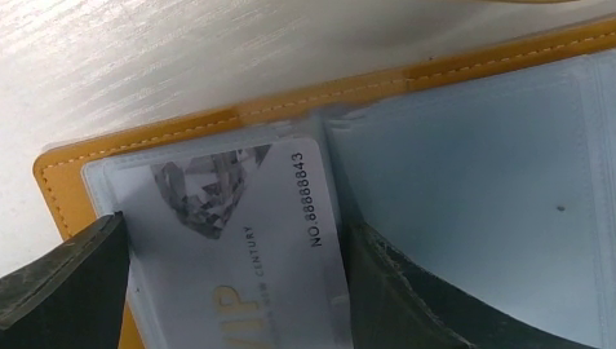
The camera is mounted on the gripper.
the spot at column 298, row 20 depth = 134 mm
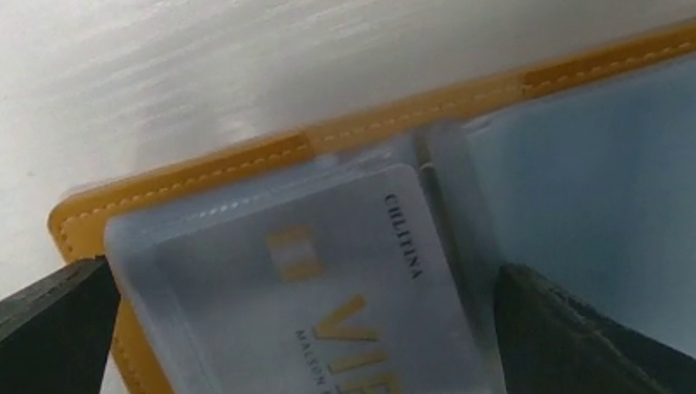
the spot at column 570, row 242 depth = 144 mm
